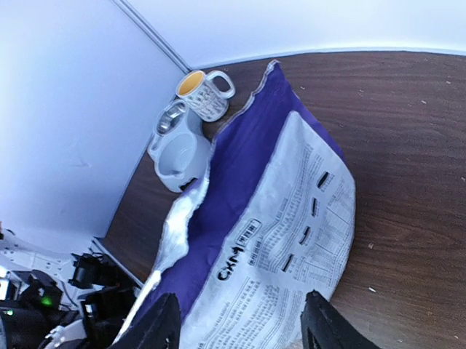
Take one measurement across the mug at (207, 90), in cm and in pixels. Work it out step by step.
True size ≈ 14.0 cm
Edges: (190, 73), (227, 110)
Size in the image = √((227 - 190)² + (110 - 73)²) = 52 px
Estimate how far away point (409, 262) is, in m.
0.287
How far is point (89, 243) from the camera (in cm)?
70.9
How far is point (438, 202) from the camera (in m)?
0.297
